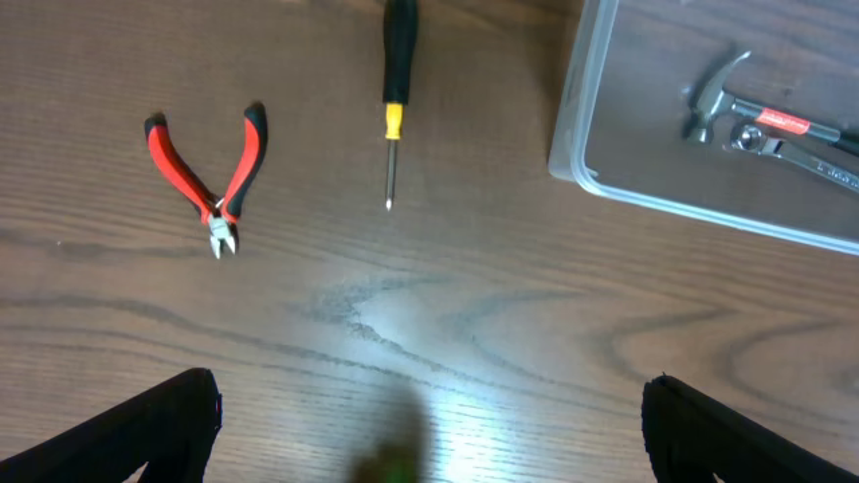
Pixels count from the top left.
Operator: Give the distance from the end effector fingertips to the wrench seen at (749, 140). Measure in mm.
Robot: roughly 337 millimetres
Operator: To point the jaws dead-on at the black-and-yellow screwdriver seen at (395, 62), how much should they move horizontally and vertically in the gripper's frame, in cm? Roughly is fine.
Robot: left: 3 centimetres, then up: 5 centimetres
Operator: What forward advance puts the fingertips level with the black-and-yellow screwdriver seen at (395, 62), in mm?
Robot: roughly 254 millimetres
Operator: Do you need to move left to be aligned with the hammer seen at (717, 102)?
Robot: nope
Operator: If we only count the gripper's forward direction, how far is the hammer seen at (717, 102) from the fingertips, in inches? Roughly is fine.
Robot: roughly 10 inches
